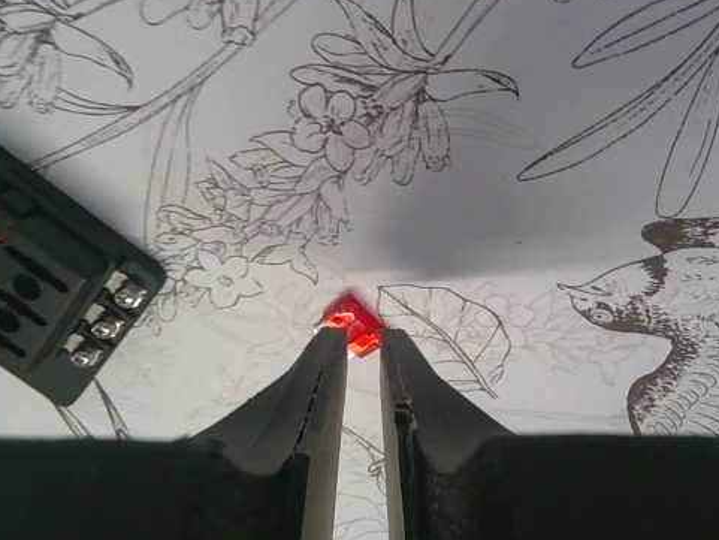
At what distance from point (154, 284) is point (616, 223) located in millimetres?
130

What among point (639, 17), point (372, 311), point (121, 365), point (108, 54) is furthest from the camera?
point (121, 365)

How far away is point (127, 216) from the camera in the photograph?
0.560 feet

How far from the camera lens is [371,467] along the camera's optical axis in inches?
7.94

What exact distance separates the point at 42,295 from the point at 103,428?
0.233 feet

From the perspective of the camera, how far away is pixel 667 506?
0.105 feet

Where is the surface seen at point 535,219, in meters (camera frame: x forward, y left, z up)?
(0.153, -0.046, 0.013)

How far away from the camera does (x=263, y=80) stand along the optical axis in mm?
147

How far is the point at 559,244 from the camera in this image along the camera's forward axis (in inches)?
6.11

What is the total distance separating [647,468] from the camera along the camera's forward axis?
33 mm

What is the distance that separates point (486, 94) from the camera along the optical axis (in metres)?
0.141

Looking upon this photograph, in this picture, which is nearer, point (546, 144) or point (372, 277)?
point (546, 144)

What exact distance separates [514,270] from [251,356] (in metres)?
0.086

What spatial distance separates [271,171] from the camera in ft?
0.518

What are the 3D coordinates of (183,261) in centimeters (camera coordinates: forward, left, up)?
(17.5, 5.2, 0.3)

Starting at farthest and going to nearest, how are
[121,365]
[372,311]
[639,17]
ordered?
[121,365], [372,311], [639,17]

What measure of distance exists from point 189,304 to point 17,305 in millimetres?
47

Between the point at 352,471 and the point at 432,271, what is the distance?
0.084 meters

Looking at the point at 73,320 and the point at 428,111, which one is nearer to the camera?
the point at 428,111

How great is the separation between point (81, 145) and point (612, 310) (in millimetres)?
154

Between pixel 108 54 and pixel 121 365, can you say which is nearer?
pixel 108 54

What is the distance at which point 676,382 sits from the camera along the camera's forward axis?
16.9 cm

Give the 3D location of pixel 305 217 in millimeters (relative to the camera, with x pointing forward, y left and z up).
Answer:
(163, 15, 14)
